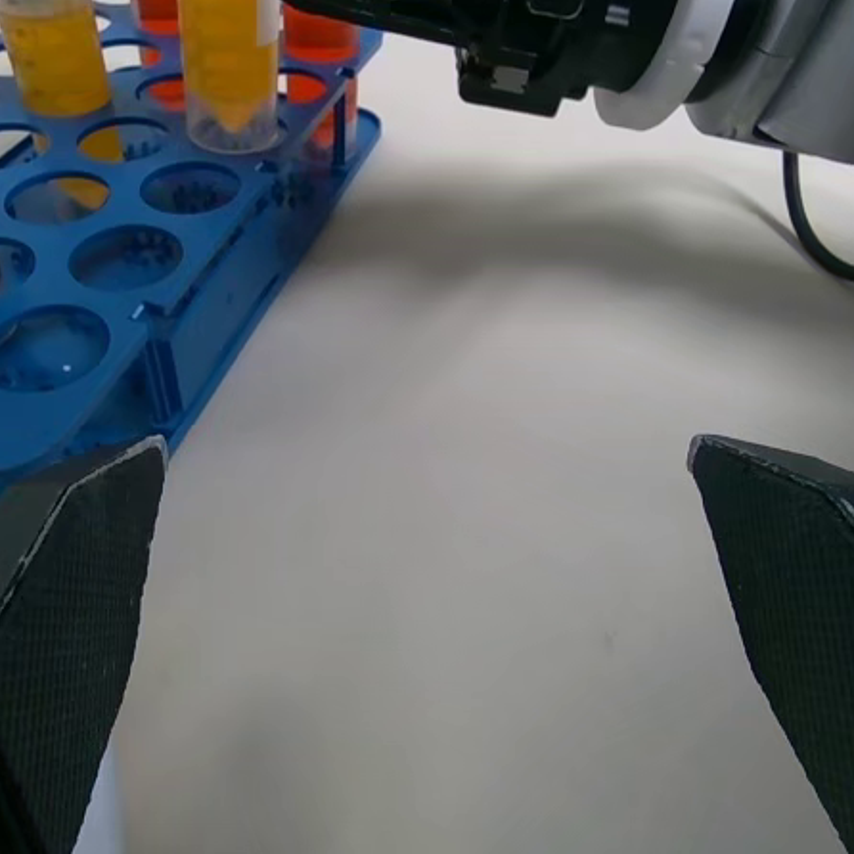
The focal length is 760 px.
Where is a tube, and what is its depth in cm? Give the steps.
Location: (230, 16)
Endpoints: (182, 44), (276, 44)
Apparent size = 276 − 182 = 94 px
Actual size ≈ 2.7 cm
Distance from the camera = focal length × actual size ÷ apparent size = 760 × 2.7 ÷ 94 = 21.8 cm
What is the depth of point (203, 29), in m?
0.207
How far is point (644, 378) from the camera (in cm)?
22.8
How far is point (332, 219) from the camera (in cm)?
28.4
